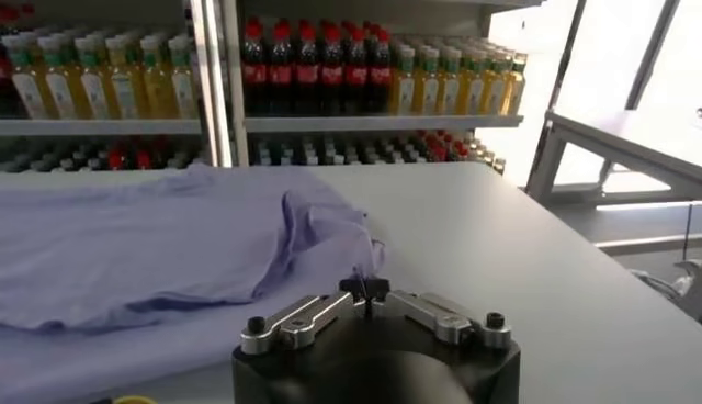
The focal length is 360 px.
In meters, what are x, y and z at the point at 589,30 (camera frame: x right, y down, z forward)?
(1.147, -0.862, 1.766)

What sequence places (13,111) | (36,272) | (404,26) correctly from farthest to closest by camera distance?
(404,26), (13,111), (36,272)

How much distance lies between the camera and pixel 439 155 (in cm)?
119.1

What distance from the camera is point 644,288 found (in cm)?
34.6

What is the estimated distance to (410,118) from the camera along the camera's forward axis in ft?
3.599

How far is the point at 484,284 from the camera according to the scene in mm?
341

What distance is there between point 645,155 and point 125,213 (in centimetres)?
93.8

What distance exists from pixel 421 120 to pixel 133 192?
84.6 centimetres

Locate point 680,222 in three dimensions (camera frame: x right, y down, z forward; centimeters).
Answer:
(193.1, 9.5, 214.1)

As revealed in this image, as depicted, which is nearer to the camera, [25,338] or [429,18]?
[25,338]

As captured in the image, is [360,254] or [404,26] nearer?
[360,254]

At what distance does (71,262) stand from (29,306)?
5.8 cm

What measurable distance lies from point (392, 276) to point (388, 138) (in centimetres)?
107.5

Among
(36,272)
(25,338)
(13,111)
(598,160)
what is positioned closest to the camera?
(25,338)

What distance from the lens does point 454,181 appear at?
547 mm

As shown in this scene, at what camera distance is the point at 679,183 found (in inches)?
27.37

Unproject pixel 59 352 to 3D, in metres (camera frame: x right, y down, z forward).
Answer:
(-0.205, 0.102, 0.250)

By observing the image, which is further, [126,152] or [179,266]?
[126,152]

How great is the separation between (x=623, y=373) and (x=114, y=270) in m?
0.424

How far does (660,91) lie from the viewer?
199.5 cm

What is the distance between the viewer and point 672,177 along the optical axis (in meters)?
0.705

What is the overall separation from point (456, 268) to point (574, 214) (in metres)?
2.167

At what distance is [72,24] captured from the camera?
3.613 feet
